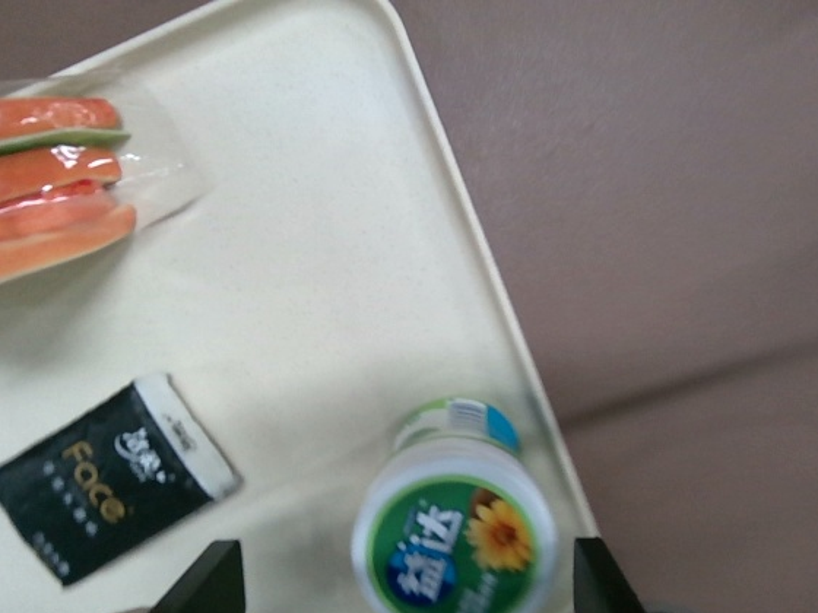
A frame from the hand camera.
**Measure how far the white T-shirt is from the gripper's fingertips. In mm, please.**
This image doesn't seem to have a white T-shirt in it.

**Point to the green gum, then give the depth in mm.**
(456,545), 156 millimetres

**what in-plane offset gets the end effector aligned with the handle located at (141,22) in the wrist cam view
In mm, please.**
I can't spot any handle.

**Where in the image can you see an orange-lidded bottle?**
I can't see the orange-lidded bottle here.

